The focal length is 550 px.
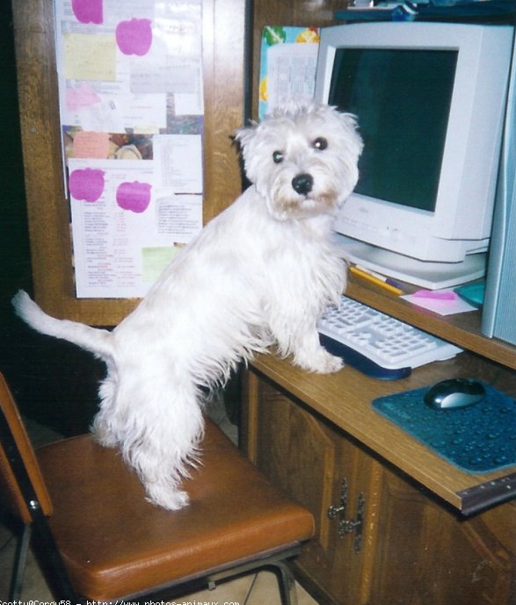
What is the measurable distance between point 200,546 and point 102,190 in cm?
108

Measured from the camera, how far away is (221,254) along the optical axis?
1392mm

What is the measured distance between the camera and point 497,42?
1.14 m

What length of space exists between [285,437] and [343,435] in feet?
1.05

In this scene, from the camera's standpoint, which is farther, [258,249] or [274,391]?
[274,391]

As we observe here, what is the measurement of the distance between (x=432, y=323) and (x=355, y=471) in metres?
0.51

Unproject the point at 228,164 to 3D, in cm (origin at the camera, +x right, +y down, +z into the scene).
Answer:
(-9, -43, 172)

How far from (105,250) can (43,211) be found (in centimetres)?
22

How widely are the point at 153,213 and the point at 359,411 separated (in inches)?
37.7

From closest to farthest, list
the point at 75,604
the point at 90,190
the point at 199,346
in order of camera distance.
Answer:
the point at 75,604 → the point at 199,346 → the point at 90,190

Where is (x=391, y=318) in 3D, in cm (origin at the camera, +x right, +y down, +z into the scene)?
(37, 4, 154)

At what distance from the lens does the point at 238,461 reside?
4.92 feet

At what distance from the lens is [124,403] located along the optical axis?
135 centimetres

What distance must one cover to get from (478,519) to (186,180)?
123 cm

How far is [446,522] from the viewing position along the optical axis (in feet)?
4.21

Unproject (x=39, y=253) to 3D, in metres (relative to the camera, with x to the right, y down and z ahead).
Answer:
(-0.69, -0.15, 1.72)

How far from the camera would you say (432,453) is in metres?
1.04

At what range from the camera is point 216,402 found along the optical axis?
304 cm

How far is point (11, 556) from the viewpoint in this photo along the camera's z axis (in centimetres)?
207

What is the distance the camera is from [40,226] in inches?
66.6

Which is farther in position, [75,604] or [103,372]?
[103,372]

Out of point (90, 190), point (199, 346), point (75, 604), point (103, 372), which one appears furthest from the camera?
point (103, 372)

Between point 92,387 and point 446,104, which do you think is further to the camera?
point 92,387
